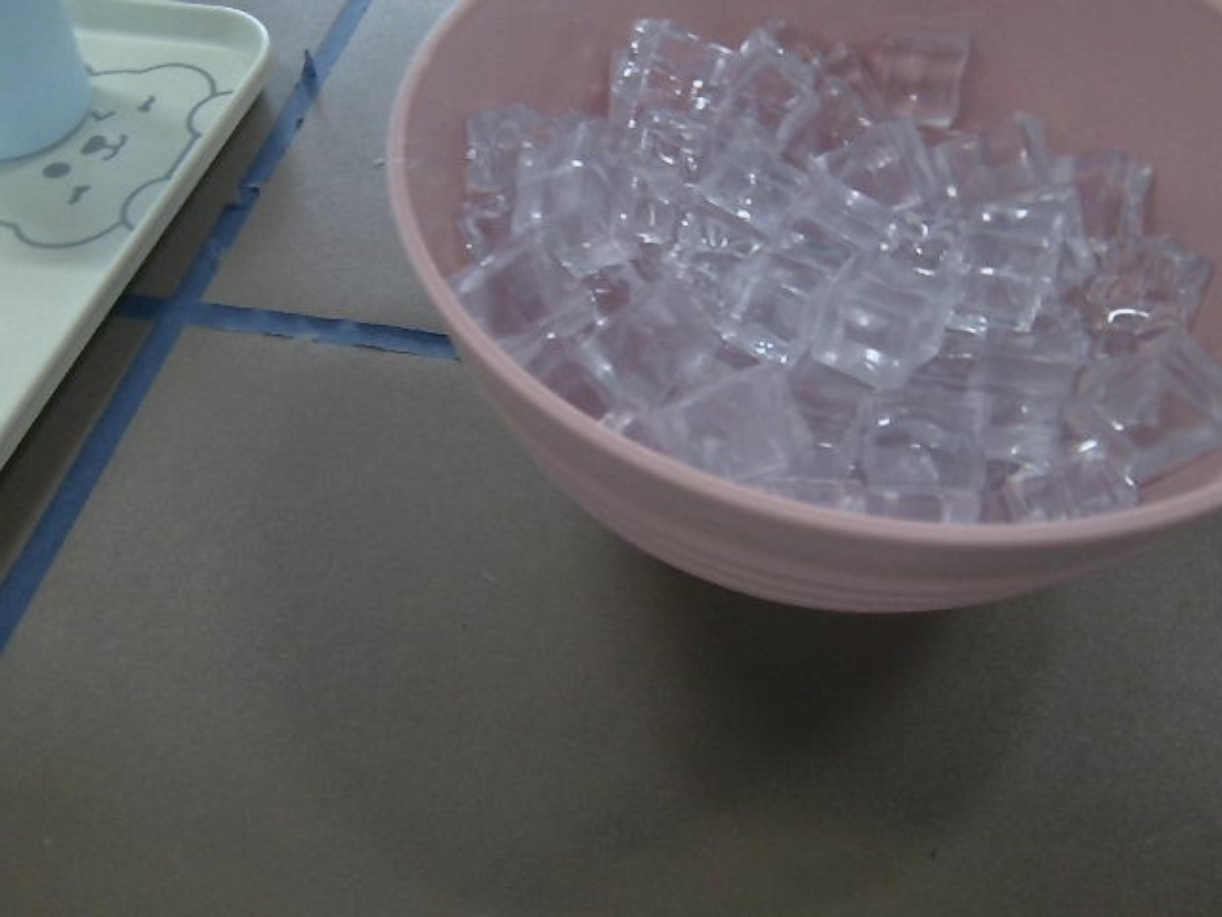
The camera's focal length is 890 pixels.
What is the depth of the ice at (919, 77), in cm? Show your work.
True size ≈ 2.2 cm
Opposite edges: (883, 76), (961, 80)
Size in the image = √((961 − 883)² + (80 − 76)²) = 78 px
Distance from the camera = focal length × true size / size in the image = 890 × 2.2 / 78 = 25.1 cm
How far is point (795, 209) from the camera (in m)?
0.225
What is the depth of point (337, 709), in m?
0.210
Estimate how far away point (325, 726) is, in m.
0.208
